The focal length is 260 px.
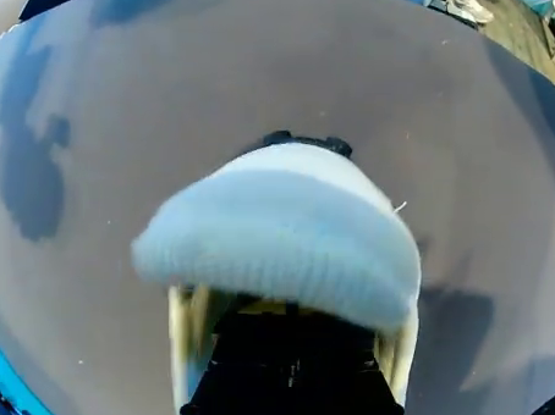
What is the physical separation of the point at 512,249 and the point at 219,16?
28.6 cm

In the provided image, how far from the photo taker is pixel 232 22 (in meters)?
0.15

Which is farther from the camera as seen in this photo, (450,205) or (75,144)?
(75,144)

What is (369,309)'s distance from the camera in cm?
7.0

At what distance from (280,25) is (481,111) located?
16.0 cm

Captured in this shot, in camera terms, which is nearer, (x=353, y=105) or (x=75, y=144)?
(x=353, y=105)

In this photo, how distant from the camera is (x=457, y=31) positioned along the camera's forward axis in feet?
0.44

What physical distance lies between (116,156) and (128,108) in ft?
0.12

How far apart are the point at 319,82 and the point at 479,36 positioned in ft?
0.53

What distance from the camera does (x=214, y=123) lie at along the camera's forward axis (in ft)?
0.51

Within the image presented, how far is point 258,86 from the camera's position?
5.97 inches

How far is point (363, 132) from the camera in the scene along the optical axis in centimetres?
14.4

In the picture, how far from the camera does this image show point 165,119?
15.9cm

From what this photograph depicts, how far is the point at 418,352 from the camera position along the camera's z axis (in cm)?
13.6

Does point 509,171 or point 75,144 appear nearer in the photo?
point 509,171

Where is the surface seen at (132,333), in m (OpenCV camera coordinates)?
(-0.112, 0.099, 0.159)

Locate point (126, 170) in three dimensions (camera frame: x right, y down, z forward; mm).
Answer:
(-109, -24, 161)

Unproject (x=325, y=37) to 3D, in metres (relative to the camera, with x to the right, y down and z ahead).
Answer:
(0.032, -0.117, 0.148)

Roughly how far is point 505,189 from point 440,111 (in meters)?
0.08

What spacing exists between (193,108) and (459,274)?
0.679 feet

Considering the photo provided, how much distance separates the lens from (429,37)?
139 millimetres
